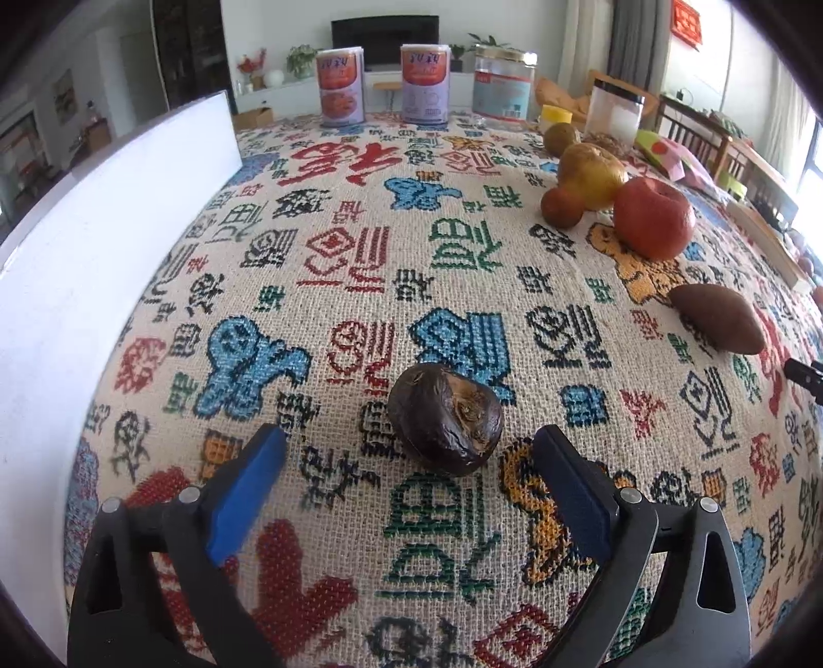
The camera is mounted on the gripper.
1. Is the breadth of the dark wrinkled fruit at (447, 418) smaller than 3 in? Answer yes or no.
yes
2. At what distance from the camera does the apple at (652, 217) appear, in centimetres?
15.8 cm
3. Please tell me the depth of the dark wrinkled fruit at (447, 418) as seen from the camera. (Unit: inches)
3.6 in
